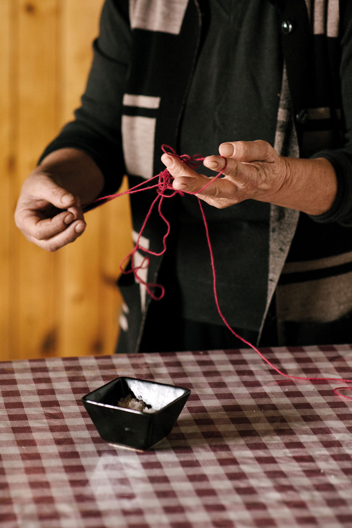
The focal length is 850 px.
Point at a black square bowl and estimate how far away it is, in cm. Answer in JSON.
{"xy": [132, 419], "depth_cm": 83.8}
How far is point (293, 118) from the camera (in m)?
1.122
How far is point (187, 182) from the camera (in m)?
0.925
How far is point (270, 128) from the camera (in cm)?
113.4
